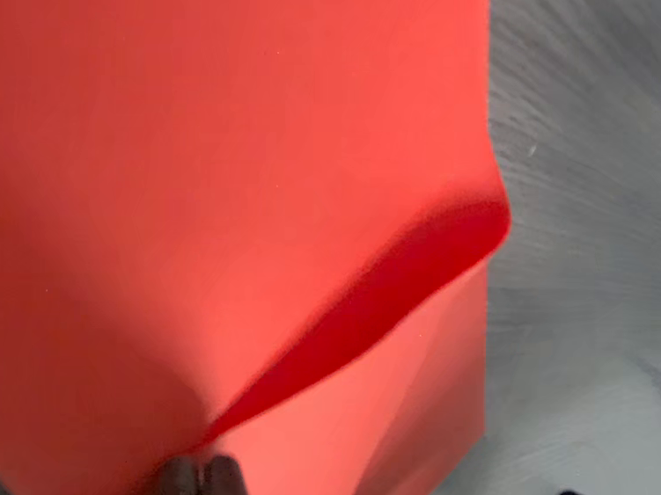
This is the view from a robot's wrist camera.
I'd like to know which is nearer the camera: the surface at (584, 177) or the surface at (75, 474). The surface at (75, 474)
I'd like to know which is nearer the camera: the surface at (549, 92) or the surface at (98, 396). The surface at (98, 396)
I'd like to know which is nearer the camera: the surface at (211, 448) or the surface at (157, 142). The surface at (157, 142)
What's the range from the camera to the surface at (319, 204)? Approximately 9.4 cm
